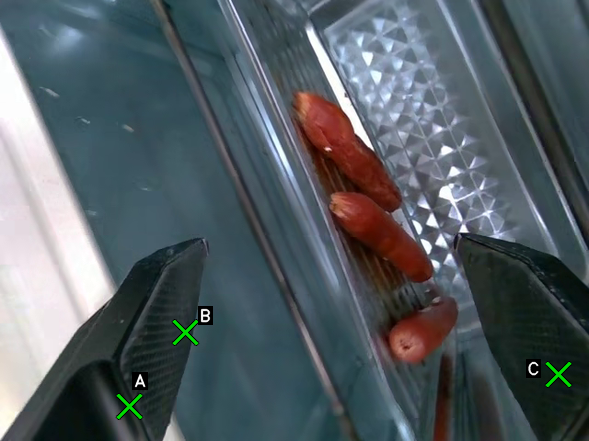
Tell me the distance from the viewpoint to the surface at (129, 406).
61 millimeters
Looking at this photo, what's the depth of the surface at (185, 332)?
82 millimeters
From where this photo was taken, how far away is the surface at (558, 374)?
62 millimeters
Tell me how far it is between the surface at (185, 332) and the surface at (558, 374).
73 millimeters
